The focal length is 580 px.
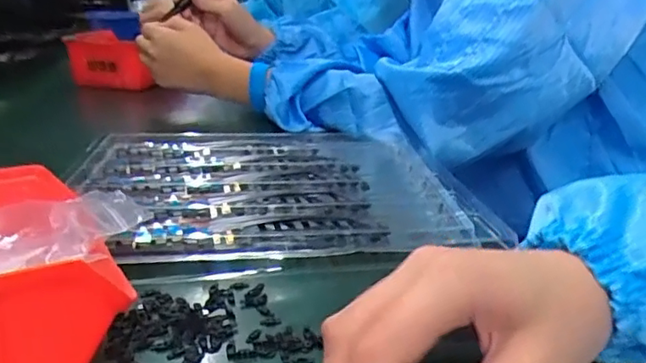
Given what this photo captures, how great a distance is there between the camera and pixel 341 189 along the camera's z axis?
1.369ft

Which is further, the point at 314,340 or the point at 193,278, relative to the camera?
the point at 193,278

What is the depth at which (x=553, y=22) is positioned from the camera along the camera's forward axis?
0.510 m

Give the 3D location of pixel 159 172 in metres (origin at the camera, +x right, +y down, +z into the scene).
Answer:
(-0.126, -0.007, 0.447)

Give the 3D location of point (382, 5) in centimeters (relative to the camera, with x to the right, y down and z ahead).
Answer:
(9.6, -28.3, 93.4)

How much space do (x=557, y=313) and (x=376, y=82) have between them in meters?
0.393

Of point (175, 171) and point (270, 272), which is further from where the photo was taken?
point (175, 171)

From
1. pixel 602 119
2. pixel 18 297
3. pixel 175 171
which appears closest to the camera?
pixel 18 297

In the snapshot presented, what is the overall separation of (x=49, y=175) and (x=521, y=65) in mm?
400

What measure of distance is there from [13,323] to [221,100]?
1.721ft

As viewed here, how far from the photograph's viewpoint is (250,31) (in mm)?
822

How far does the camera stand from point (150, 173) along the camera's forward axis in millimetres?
447

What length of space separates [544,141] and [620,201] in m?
0.391

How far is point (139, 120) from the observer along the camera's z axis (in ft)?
2.690

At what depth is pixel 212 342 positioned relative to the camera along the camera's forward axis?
267mm

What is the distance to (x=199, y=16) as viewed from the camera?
76.0 centimetres

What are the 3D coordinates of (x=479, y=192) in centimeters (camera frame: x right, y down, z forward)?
(17.2, 1.3, 63.7)

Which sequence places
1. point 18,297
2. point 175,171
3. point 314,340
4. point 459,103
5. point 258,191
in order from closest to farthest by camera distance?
point 18,297
point 314,340
point 258,191
point 175,171
point 459,103

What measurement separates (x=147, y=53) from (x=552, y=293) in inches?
23.36

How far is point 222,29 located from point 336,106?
0.939ft

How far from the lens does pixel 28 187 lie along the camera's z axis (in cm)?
30.0

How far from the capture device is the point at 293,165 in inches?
18.09

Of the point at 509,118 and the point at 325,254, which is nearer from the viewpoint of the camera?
the point at 325,254
